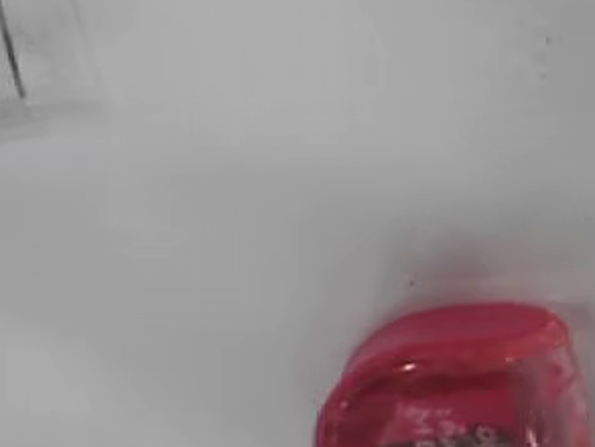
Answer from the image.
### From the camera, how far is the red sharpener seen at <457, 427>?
14.3 cm

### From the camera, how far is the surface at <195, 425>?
17.5 cm

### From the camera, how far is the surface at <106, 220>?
16.9 cm

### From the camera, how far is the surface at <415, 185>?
15.2 cm

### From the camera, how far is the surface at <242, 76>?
15.6 cm

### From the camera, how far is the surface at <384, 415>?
14.4 cm

